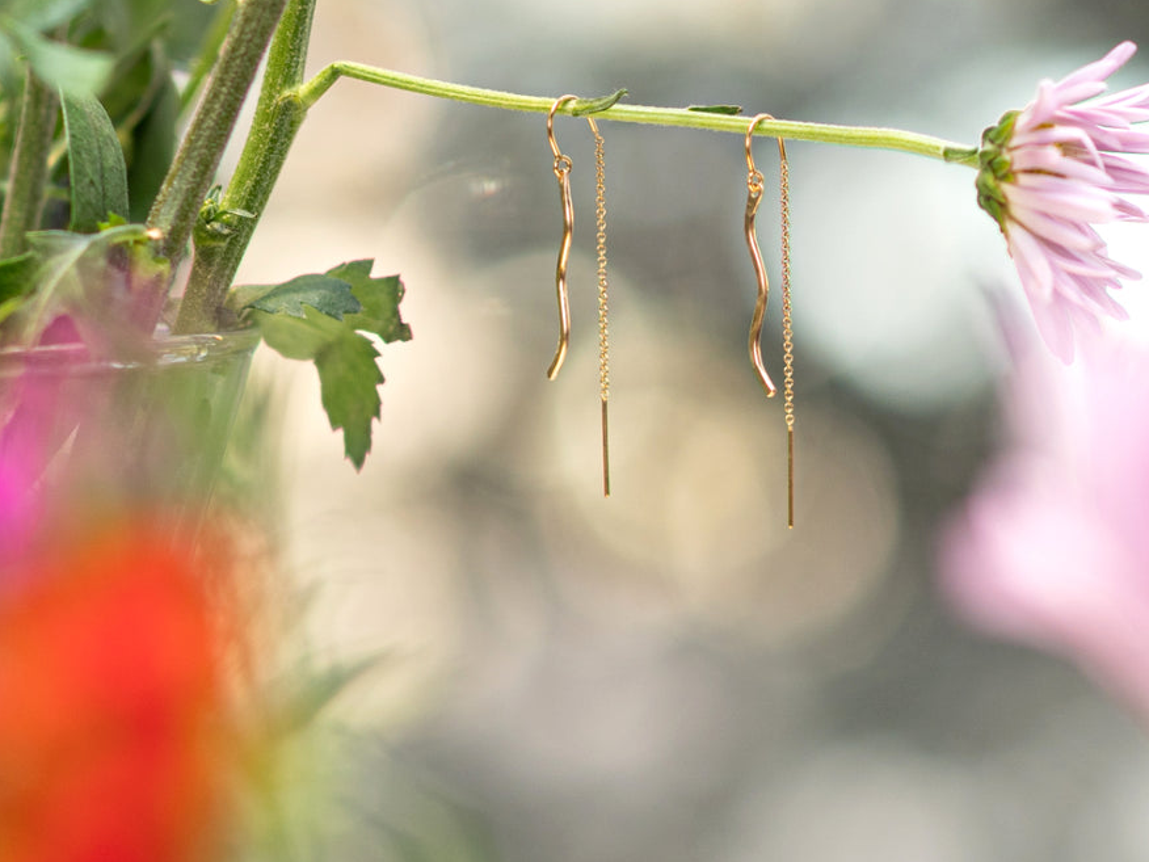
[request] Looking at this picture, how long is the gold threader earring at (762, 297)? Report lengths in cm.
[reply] 6.1
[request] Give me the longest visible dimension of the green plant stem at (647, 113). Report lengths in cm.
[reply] 8.1
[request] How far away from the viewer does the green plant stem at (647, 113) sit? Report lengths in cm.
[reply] 26.4
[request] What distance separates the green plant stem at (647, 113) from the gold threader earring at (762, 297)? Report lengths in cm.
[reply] 5.7
